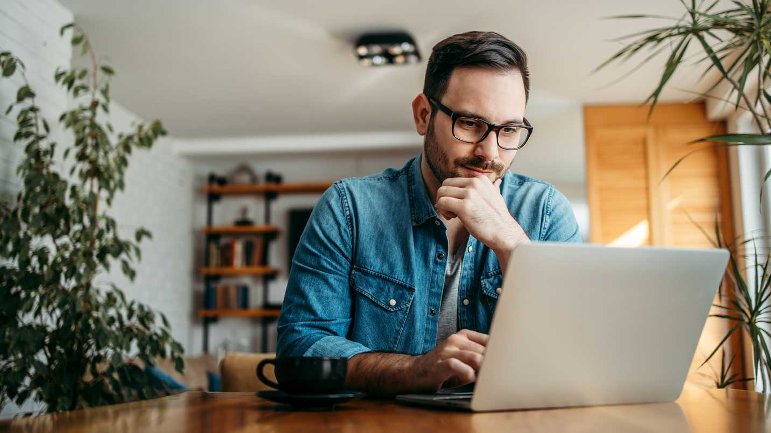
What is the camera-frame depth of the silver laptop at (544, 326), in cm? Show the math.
Opposite edges: (398, 400), (729, 255)
Real size parallel to the image plane ≈ 42.2 cm
Size in pixels = √((729 − 398)² + (400 − 255)²) = 361 px
Focal length ≈ 650 px
Distance = focal length × real size ÷ size in pixels = 650 × 42.2 ÷ 361 = 76.0 cm
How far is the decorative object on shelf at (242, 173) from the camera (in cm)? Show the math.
Opposite edges: (226, 176), (258, 176)
Real size parallel to the image plane ≈ 31.9 cm
Size in pixels = 258 − 226 = 32 px
Distance = focal length × real size ÷ size in pixels = 650 × 31.9 ÷ 32 = 648.0 cm
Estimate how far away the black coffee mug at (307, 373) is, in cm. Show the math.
Opposite edges: (256, 375), (345, 375)
Real size parallel to the image plane ≈ 10.6 cm
Size in pixels = 345 − 256 = 89 px
Distance = focal length × real size ÷ size in pixels = 650 × 10.6 ÷ 89 = 77.4 cm
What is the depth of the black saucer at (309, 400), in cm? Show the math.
Opposite edges: (256, 394), (360, 396)
Real size parallel to the image plane ≈ 12.3 cm
Size in pixels = √((360 − 256)² + (396 − 394)²) = 104 px
Distance = focal length × real size ÷ size in pixels = 650 × 12.3 ÷ 104 = 76.9 cm
